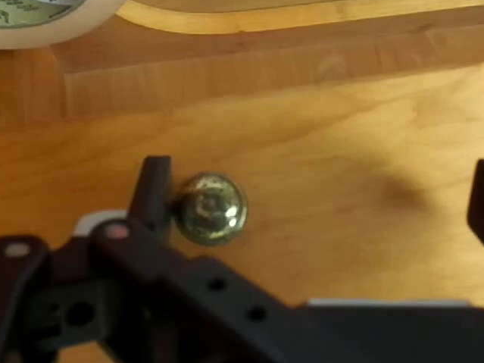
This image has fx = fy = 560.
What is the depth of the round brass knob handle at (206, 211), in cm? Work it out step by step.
True span ≈ 2.2 cm
Endpoints: (179, 231), (238, 188)
Span in the image = √((238 − 179)² + (231 − 188)²) = 73 px
Distance from the camera = focal length × true span / span in the image = 560 × 2.2 / 73 = 16.9 cm
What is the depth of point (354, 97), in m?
0.194
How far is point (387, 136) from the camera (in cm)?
18.9
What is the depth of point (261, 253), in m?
0.174
